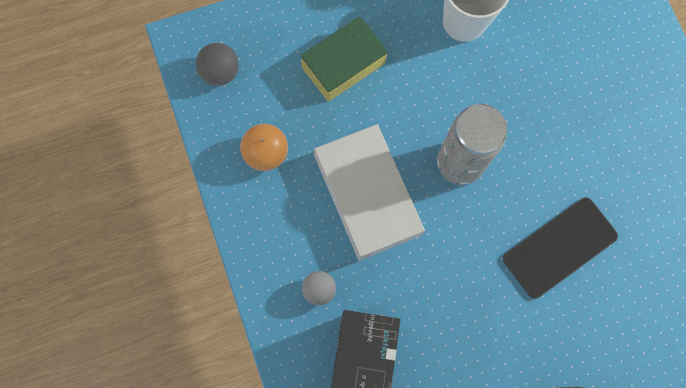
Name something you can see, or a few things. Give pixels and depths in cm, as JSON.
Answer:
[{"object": "ball", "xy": [217, 64], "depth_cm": 106.3}, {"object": "sponge", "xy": [344, 58], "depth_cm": 108.6}]

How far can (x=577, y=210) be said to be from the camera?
1080mm

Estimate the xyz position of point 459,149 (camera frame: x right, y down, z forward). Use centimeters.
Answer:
(13.8, -5.2, 96.9)

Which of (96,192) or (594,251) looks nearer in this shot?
(594,251)

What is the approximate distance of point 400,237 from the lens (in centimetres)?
103.6

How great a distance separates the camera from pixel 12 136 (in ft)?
6.746

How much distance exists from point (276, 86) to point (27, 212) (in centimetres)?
114.2

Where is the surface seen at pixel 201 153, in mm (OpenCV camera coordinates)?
(-187, -54, 1091)

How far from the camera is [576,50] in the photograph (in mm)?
1143

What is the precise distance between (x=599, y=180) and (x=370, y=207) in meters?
0.316

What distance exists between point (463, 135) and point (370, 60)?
0.201 metres

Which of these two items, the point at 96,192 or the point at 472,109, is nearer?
the point at 472,109

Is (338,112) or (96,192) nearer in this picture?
(338,112)

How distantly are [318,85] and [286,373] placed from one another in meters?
0.379

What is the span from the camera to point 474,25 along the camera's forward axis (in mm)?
1070

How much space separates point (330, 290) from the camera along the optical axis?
39.99 inches

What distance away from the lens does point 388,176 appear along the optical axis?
105.4 cm

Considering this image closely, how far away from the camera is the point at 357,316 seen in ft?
3.181
